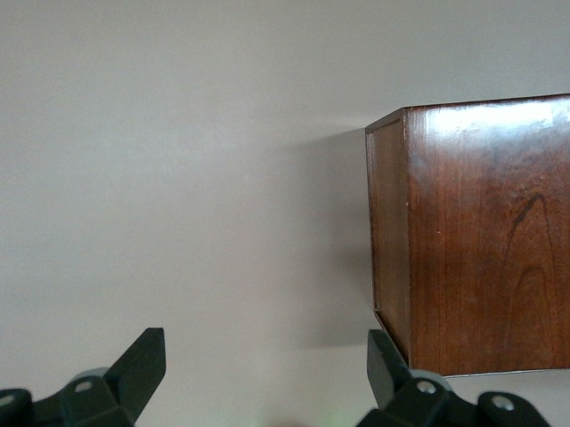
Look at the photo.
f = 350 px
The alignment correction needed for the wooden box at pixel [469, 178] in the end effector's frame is 226 mm right and 87 mm up.
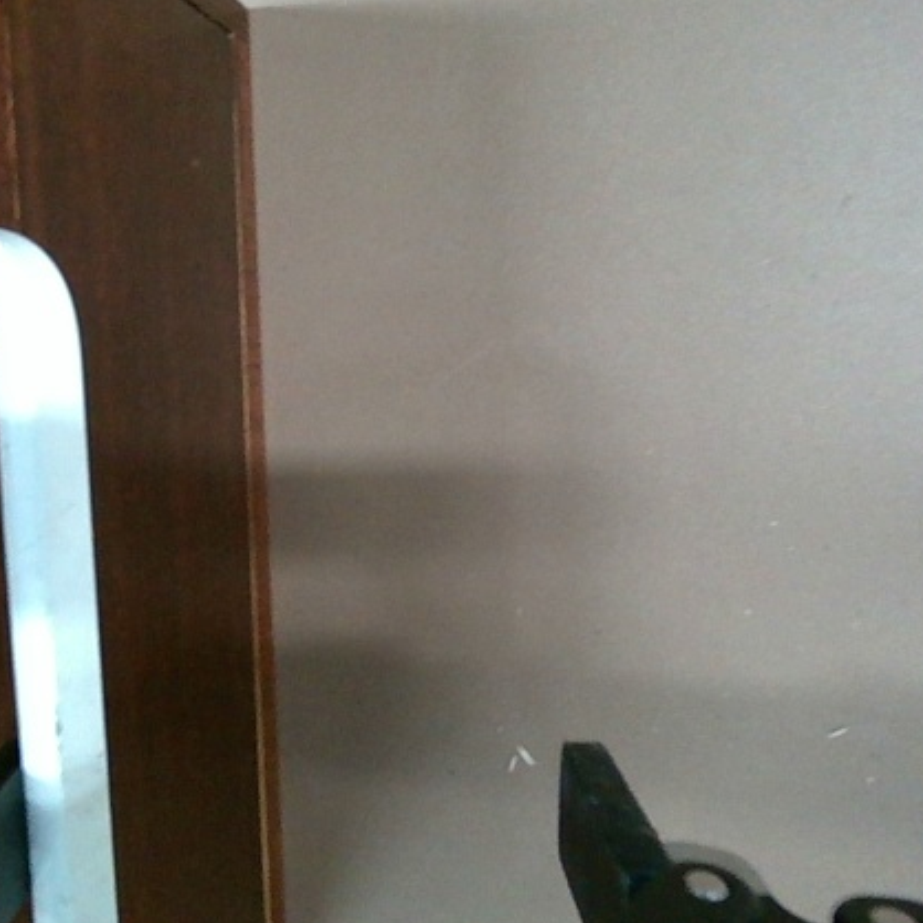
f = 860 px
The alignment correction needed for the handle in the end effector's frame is 39 mm left and 92 mm up.
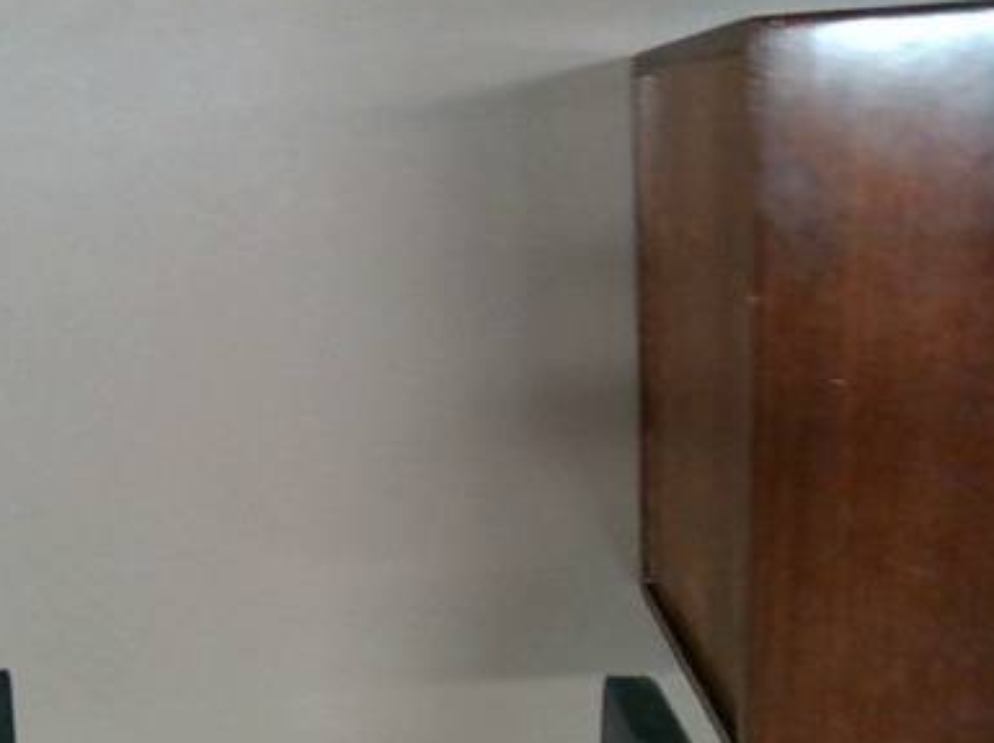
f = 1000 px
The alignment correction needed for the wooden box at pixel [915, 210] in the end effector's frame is 233 mm right and 97 mm up.
